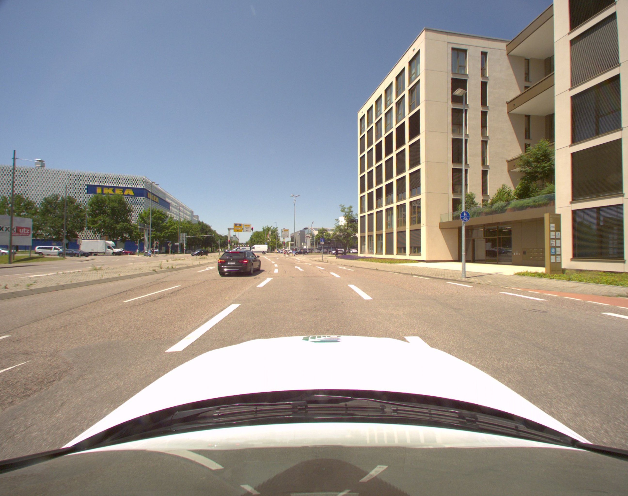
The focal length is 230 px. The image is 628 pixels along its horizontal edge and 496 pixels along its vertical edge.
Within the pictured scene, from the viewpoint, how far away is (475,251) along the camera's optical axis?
2977 cm

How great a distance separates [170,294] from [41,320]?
3.11 m

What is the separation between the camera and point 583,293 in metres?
7.97

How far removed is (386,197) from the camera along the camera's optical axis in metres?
34.5

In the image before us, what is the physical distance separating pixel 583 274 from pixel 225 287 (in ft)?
55.0

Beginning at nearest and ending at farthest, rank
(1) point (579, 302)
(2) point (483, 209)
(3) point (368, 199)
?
(1) point (579, 302)
(2) point (483, 209)
(3) point (368, 199)

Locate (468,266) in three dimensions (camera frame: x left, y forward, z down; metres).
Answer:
(-12.34, 19.31, 1.63)

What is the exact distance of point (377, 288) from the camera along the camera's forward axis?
8.60 metres

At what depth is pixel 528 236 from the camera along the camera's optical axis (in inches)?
802

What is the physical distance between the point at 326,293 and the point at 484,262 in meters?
24.0

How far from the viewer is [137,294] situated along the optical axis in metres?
8.01

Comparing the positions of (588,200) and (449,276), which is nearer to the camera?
(449,276)

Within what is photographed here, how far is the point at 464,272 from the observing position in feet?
49.3

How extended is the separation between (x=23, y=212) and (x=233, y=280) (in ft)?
352

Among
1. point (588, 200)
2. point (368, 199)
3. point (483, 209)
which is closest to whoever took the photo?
point (588, 200)

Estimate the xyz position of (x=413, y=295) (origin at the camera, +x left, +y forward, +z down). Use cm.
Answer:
(-297, 734, 149)

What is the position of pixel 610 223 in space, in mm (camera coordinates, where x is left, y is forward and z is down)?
(-16325, 13122, -1295)

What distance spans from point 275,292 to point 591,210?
1913cm

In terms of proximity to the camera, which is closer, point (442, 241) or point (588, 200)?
point (588, 200)

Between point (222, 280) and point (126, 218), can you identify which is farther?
point (126, 218)

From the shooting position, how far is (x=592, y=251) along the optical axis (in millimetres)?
13970

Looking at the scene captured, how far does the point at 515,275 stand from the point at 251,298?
14742mm

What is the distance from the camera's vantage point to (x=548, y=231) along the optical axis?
43.7ft
